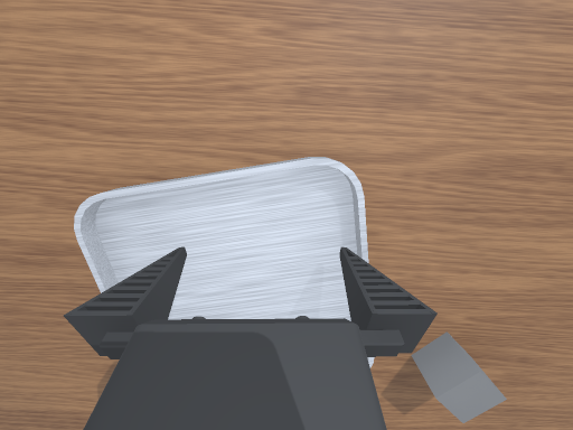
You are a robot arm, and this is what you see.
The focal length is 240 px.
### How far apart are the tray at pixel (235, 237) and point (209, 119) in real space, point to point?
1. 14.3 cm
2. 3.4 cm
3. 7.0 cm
3. 7.0 cm

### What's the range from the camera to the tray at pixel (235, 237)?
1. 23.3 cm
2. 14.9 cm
2. 14.9 cm

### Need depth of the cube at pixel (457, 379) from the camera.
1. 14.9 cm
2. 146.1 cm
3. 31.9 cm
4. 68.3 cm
1. 14.9 cm

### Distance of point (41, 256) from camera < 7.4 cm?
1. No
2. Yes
1. No

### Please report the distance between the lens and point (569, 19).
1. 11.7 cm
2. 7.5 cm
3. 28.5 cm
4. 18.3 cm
1. 11.7 cm

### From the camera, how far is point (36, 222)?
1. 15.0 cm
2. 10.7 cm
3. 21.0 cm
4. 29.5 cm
1. 15.0 cm

